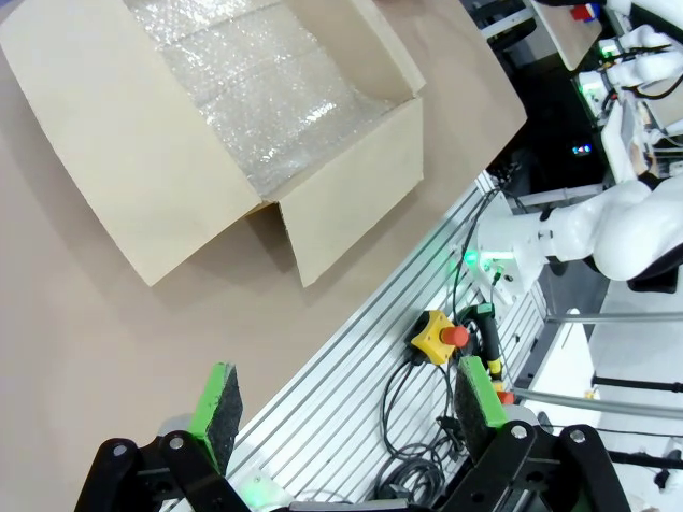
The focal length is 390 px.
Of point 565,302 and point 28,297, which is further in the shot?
point 565,302

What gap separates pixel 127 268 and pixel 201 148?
5.75 inches

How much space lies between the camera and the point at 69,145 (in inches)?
11.14

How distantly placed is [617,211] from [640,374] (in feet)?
8.635

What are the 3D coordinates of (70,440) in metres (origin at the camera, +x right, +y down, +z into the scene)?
(-0.274, 0.185, 0.297)

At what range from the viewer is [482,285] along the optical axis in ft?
2.751

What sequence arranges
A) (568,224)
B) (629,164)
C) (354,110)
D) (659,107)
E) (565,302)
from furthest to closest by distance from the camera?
(565,302), (659,107), (629,164), (568,224), (354,110)

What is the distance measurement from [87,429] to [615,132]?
7.237 feet

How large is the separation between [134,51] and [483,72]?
67.6 centimetres

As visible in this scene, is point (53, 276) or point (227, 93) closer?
point (53, 276)

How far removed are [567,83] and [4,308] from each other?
77.83 inches

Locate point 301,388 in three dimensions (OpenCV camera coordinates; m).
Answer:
(-0.062, 0.207, 0.586)

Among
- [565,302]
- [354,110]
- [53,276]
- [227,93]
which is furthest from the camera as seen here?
[565,302]

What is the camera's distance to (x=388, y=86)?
470 millimetres

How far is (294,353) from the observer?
1.461 ft

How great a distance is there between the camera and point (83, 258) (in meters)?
0.328

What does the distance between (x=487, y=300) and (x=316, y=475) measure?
0.530 m

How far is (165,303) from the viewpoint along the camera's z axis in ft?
1.218

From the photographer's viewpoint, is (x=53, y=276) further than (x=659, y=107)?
No

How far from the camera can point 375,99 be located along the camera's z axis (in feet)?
1.628

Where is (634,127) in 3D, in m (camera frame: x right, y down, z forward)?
(1.747, -0.775, 1.786)

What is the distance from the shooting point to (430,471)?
0.712 metres

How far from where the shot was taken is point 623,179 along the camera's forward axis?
1.544 m
